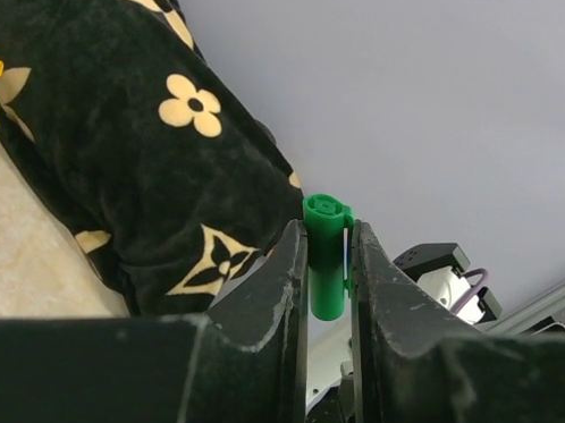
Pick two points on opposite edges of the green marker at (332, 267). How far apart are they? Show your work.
Physical size ≈ 3.9 cm
Endpoints: (327, 196), (336, 318)
Size in the image = √((336 − 327)² + (318 − 196)²) = 122 px
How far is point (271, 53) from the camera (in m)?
0.880
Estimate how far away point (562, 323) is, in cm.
90.2
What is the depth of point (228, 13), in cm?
87.5
